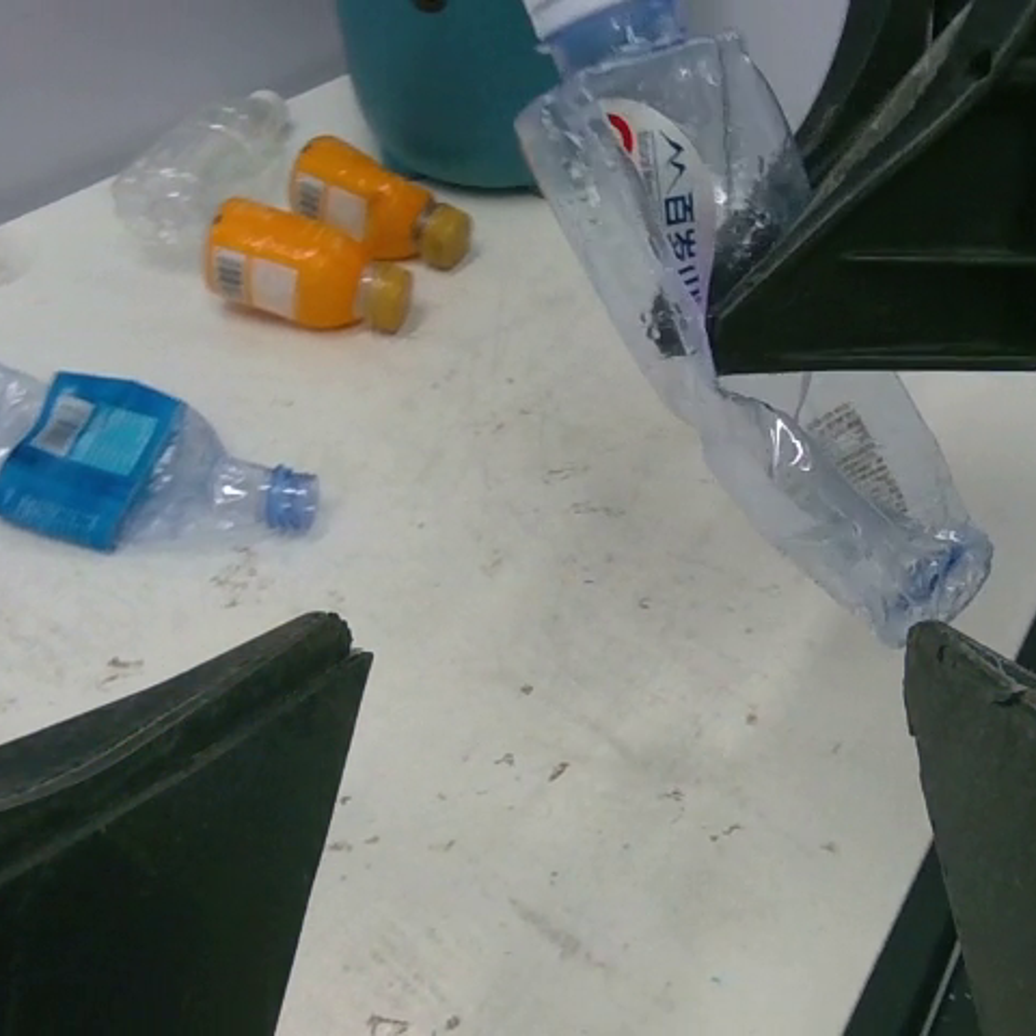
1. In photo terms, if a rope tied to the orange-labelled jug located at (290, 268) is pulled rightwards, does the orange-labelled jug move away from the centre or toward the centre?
Toward the centre.
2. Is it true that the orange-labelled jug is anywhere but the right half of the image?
Yes.
